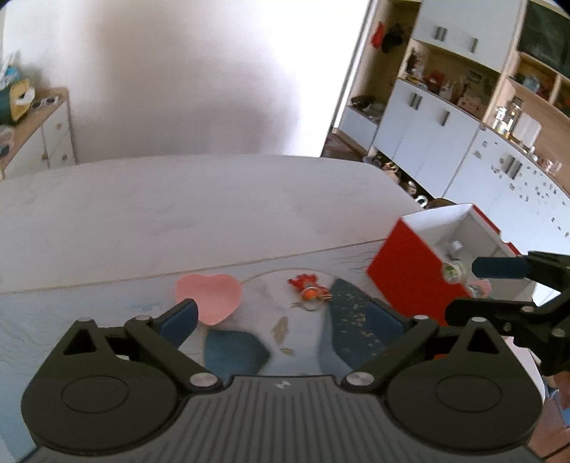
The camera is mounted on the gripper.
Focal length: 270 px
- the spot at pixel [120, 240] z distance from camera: 32 centimeters
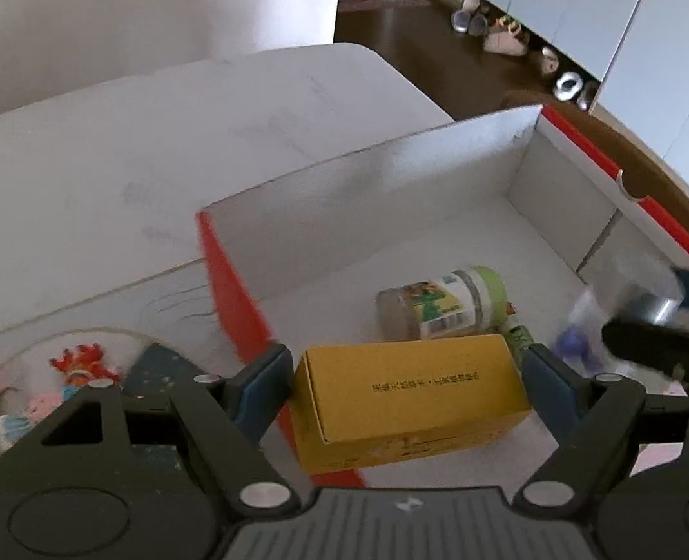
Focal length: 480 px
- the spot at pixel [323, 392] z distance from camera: 12 centimeters
